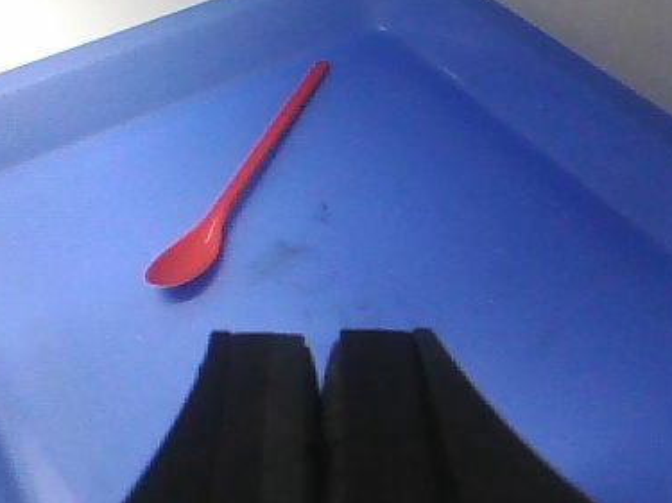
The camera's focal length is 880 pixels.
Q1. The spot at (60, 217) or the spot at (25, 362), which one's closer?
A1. the spot at (25, 362)

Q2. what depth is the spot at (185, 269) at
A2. approximately 30.3 centimetres

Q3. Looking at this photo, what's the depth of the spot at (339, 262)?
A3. approximately 30.9 centimetres

